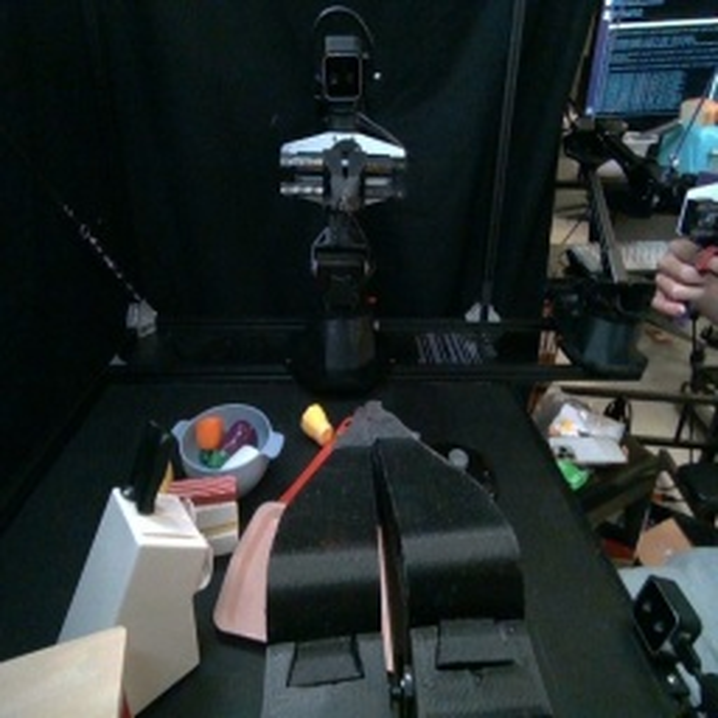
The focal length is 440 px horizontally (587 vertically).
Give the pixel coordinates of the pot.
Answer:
(225, 438)

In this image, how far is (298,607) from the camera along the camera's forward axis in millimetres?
71

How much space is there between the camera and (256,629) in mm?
69

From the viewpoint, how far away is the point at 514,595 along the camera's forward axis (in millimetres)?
71
